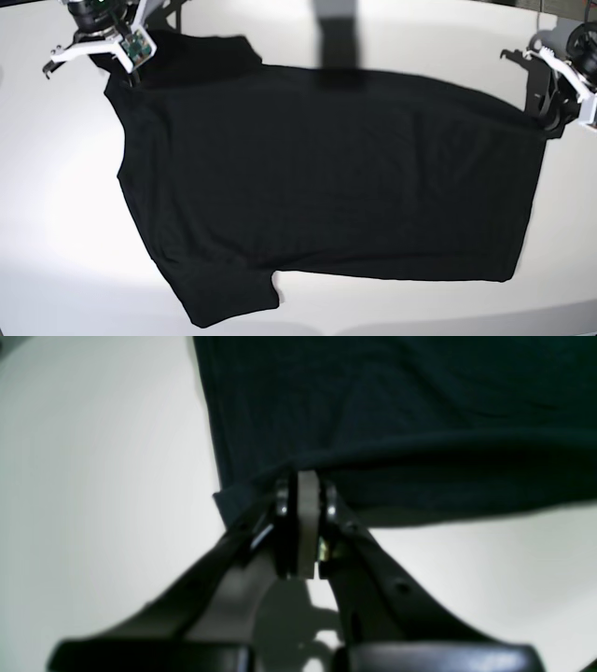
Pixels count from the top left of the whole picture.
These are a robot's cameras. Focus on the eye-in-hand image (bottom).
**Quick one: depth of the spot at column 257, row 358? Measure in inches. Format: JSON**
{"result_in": 11.0}

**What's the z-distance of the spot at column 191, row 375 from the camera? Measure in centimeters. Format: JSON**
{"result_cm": 28.6}

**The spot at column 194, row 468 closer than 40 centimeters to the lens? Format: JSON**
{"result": true}

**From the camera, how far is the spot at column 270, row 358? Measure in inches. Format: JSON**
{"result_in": 11.0}

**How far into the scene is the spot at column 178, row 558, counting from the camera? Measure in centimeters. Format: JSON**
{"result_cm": 22.6}

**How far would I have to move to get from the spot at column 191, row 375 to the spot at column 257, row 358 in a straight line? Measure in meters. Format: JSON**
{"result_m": 0.078}

